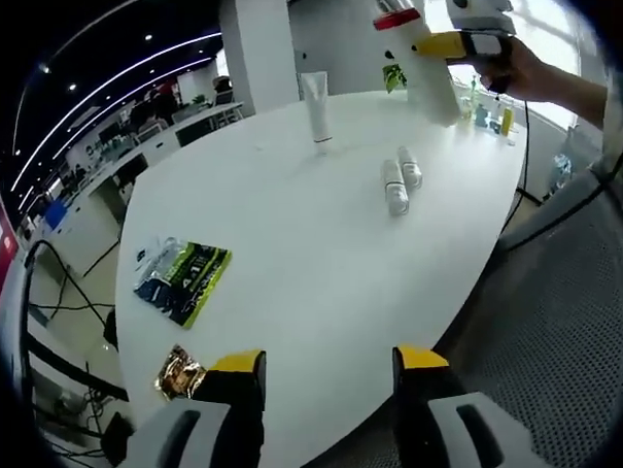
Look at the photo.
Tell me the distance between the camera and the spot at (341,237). 0.267 m
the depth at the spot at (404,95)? 1.158 m
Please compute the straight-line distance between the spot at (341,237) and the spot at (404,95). 1.427 m
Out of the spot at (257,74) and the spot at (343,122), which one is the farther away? the spot at (257,74)
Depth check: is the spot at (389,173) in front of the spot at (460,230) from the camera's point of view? no
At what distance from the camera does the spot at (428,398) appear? 0.053 m
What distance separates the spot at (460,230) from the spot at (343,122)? 0.554 m
